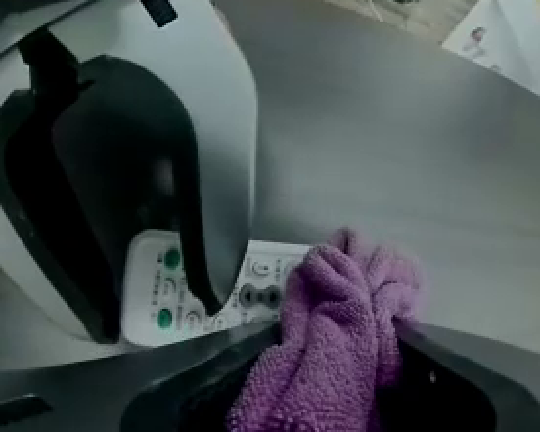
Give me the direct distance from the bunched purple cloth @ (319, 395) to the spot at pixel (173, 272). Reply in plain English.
~8.7 centimeters
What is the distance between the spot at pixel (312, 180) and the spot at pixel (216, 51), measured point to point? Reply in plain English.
~11.0 centimeters
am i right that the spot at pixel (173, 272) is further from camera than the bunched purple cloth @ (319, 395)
Yes.
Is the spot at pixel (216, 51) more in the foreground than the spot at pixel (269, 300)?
Yes.
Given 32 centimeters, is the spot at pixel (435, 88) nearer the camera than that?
Yes.
